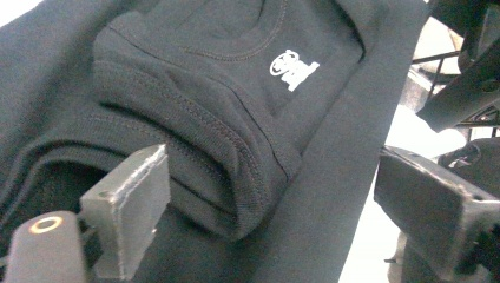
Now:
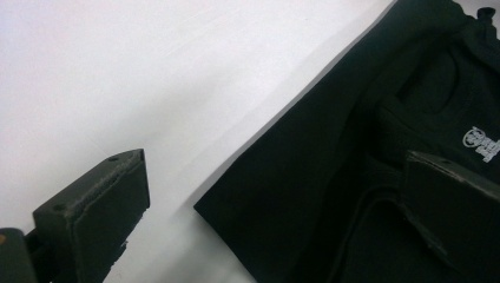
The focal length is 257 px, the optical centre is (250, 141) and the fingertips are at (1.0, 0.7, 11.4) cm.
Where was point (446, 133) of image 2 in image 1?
[247, 61]
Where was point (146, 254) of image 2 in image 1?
out of view
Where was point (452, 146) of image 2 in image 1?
[254, 77]
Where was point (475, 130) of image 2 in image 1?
[288, 53]
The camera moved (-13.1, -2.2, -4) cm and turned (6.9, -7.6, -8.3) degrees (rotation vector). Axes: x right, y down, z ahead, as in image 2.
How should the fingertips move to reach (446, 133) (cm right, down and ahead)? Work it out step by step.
In image 1: (247, 61)
Lens distortion: small
Without the rotation = (247, 61) rotated by (-6.9, 7.6, 8.3) degrees = (290, 96)
Disparity in x = 290 − 446 = -156 px
Pixels from centre = 290 − 250 = 40 px
Depth = (focal length × move right − pixels from centre × move ahead) / disparity = (257 × (-13.1) − 40 × (-4)) / (-156) = (-3366.7 − (-160)) / (-156) = -3206.7 / (-156) = 20.6 cm
Right of the camera ≈ 15.9 cm
Down from the camera ≈ -0.6 cm
Offset = (right, down, depth) − fingertips = (15.9, -0.6, 20.6) − (1.0, 0.7, 11.4) = (14.9, -1.3, 9.2) cm
Would the fingertips close on that exact spot? no
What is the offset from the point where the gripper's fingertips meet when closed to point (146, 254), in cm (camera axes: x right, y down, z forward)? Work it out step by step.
In image 1: out of view, so can't triangulate
Depth ≈ 13.4 cm
Right of the camera = (x − centre x) × depth / focal length = (146 − 250) × 13.4 / 257 = -5.4 cm
Down from the camera = (y − centre y) × depth / focal length = (254 − 141) × 13.4 / 257 = 5.9 cm
Offset = (right, down, depth) − fingertips = (-5.4, 5.9, 13.4) − (1.0, 0.7, 11.4) = (-6.4, 5.2, 2.0) cm
Would the fingertips close on that exact spot? no
